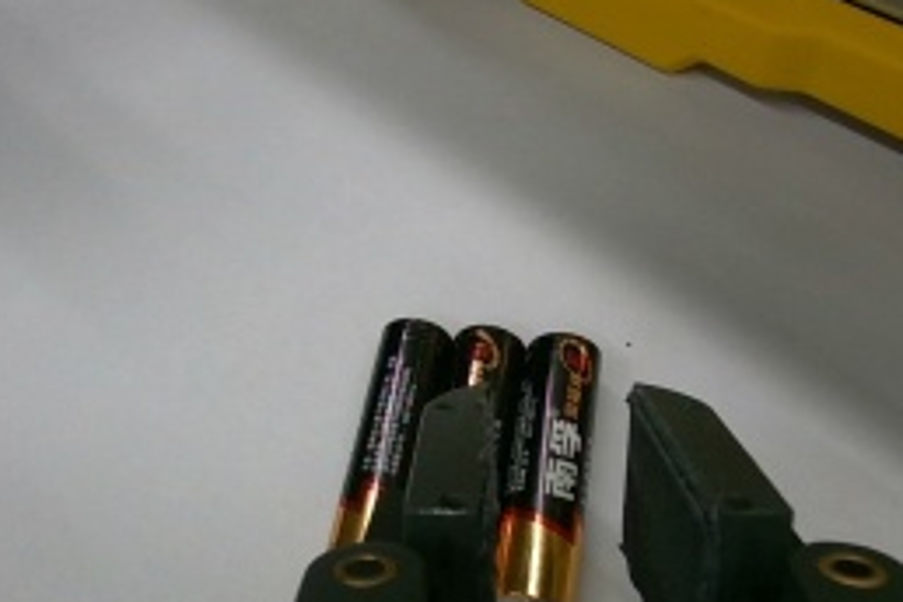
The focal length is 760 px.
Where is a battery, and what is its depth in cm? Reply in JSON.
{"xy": [540, 533], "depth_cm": 12.3}
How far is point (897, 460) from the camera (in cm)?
13.2
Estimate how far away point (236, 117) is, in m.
0.192
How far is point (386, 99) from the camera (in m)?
0.189
